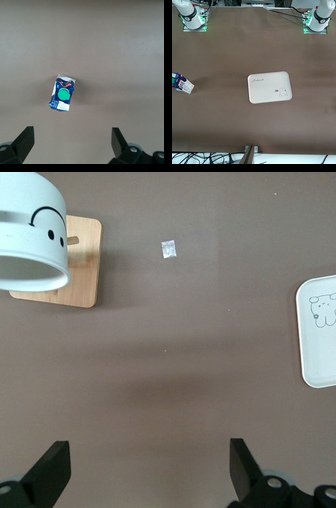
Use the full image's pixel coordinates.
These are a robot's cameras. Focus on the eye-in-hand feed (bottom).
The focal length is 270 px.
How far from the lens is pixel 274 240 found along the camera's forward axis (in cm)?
50.4

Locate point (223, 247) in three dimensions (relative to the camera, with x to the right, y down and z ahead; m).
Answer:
(0.103, -0.172, 0.505)

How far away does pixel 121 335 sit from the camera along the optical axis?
20.89 inches

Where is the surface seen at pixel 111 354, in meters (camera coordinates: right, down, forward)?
(-0.111, 0.028, 0.537)

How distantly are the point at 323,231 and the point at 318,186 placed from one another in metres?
0.08

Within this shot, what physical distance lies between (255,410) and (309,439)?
0.14 metres

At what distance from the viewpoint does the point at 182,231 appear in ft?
1.64

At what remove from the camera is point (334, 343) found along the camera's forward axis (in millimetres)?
538

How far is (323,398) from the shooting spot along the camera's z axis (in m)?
0.56

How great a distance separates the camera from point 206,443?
1.878 feet

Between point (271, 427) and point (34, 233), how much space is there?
0.55 m

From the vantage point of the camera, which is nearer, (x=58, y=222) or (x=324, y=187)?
(x=58, y=222)

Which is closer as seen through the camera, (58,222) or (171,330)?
(58,222)

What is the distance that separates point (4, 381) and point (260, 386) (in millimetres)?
520

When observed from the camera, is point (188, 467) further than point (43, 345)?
Yes

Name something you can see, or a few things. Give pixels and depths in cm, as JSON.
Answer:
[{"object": "small white scrap", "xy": [168, 249], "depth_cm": 50.4}, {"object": "rack", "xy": [82, 263], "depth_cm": 49.8}]

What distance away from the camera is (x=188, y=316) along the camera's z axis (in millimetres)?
526

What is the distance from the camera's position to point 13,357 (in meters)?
0.54
